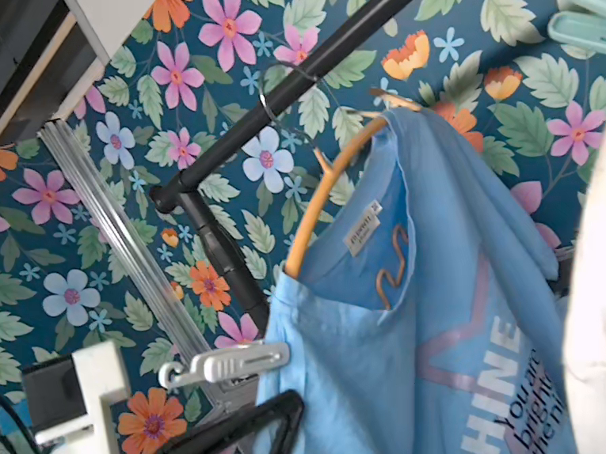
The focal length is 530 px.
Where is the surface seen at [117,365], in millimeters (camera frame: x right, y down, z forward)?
(-92, 66, 273)

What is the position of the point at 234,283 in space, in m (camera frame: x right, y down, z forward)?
(-0.064, 0.053, 0.527)

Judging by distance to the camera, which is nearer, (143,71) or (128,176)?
(143,71)

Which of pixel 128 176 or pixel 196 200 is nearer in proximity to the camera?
pixel 196 200

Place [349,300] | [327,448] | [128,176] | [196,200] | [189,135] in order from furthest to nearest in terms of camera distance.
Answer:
[128,176] → [189,135] → [196,200] → [349,300] → [327,448]

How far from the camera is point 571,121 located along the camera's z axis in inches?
20.42

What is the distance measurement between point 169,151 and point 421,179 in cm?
52.4

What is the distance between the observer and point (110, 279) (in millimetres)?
934

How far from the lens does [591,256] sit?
188 mm

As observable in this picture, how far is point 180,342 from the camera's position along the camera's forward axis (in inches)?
38.15

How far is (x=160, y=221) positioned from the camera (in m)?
0.924

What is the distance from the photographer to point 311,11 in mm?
638

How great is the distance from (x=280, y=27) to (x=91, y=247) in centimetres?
49.7

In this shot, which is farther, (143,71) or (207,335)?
(207,335)

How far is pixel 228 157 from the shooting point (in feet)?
1.595

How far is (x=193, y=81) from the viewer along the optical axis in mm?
774

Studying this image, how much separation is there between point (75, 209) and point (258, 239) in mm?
349

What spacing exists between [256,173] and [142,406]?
416 millimetres

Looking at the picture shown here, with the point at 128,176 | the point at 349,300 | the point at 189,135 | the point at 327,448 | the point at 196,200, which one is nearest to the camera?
the point at 327,448

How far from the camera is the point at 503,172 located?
570mm

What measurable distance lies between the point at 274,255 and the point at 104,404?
1.775ft

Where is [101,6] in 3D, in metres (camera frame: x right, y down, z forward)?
(-0.341, -0.351, 0.965)

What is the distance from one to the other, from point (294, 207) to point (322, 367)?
0.446 meters
